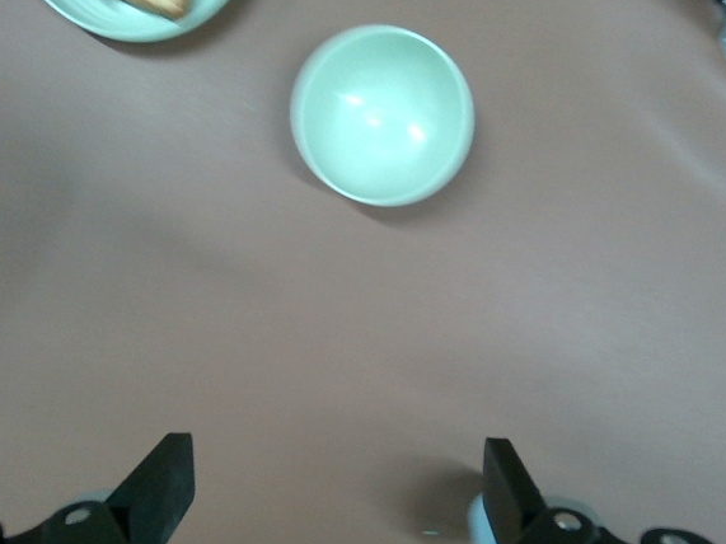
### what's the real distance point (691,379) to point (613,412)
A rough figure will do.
About 8 cm.

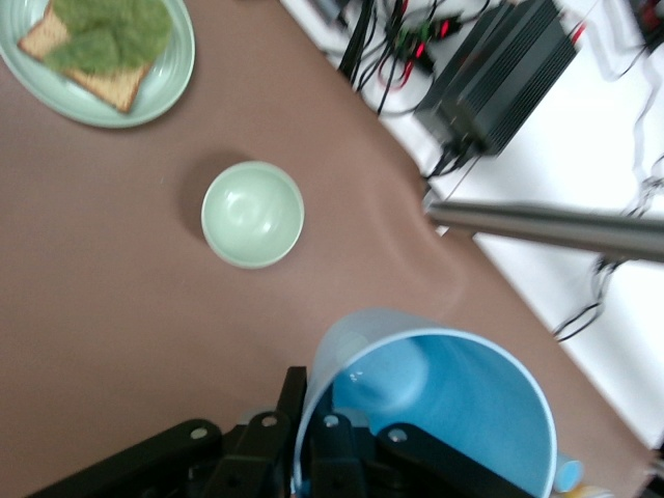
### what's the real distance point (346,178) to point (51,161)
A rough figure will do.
About 39 cm.

